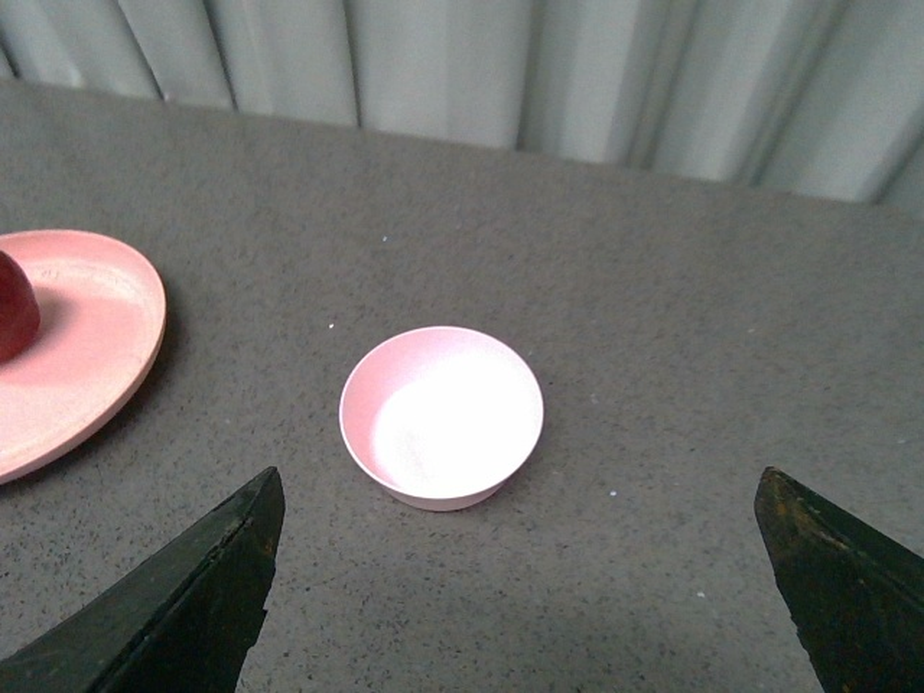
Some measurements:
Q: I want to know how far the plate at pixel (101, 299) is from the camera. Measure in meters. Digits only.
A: 0.447
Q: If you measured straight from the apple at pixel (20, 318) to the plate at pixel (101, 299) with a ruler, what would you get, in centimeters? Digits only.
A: 6.1
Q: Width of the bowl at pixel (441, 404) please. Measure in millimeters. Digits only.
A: 118
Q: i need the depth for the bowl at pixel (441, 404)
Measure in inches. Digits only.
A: 15.5
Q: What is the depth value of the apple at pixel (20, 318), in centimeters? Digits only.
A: 39.3
